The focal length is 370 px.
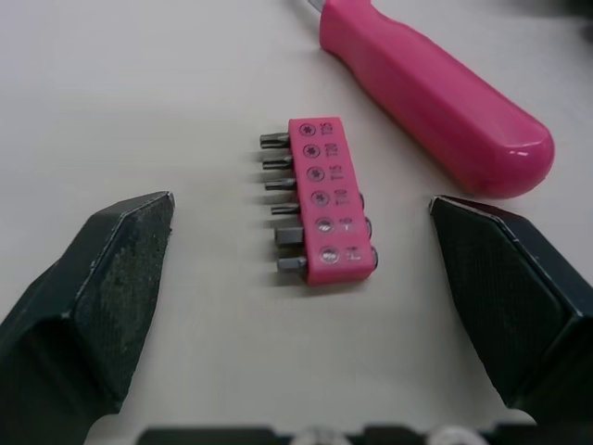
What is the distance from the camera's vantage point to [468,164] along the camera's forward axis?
0.09 m

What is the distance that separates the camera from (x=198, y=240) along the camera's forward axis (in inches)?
3.82

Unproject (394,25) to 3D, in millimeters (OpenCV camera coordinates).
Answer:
(31, -62, 113)

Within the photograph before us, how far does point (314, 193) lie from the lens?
3.69 inches

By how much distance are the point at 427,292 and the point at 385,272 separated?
0.037ft

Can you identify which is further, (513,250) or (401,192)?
(401,192)

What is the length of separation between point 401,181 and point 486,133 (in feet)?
0.09

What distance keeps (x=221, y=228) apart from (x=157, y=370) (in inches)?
1.50

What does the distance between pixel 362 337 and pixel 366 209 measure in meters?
0.04

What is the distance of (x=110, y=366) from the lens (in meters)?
0.06

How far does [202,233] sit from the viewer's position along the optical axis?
0.322 ft

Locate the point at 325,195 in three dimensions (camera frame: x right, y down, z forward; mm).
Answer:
(7, -7, 93)

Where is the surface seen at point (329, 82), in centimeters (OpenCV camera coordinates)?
(1.2, -4.9, 12.8)

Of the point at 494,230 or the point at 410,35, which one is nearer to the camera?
the point at 494,230

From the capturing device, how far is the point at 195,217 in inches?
3.95

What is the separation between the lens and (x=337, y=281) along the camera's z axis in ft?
0.29

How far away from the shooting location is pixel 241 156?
111 millimetres

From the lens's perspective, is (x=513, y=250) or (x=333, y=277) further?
(x=333, y=277)

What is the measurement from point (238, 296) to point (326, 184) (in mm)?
36

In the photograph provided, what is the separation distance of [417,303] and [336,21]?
0.313 ft

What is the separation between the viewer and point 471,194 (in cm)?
10.3
